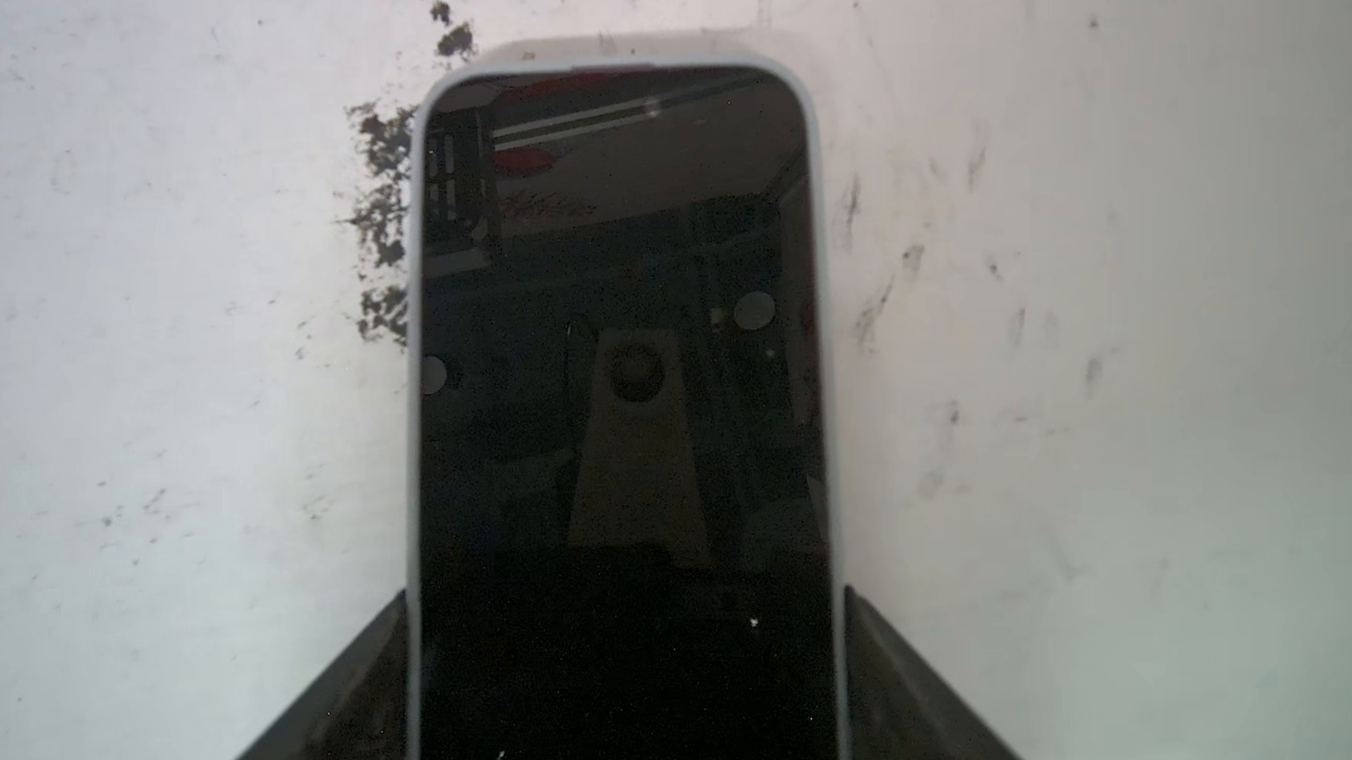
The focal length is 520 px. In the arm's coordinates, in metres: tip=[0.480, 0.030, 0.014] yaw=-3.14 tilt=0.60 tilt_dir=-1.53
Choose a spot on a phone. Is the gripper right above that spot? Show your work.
Phone: at (629, 655)
Spot straight below the gripper: (630, 626)
Gap right in the picture ~ 0.000 m
Gap up in the picture ~ -0.002 m
Picture right, in the arm's axes = (cos(yaw), sin(yaw)) = (cos(-3.14), sin(-3.14)) = (-1.000, -0.002)
Picture up, in the arm's axes = (-sin(yaw), cos(yaw)) = (0.002, -1.000)
Move = gap right * picture right + gap up * picture up = 0.000 * (-1.000, -0.002) + (-0.002) * (0.002, -1.000) = (0.000, 0.002) m
New position = tip + move = (0.480, 0.030) + (0.000, 0.002) = (0.480, 0.032) m
Length of the move = sqrt(0.000**2 + 0.002**2) = 0.002 m
Lined up (within 0.02 m)? 0.002 < 0.02, so yes
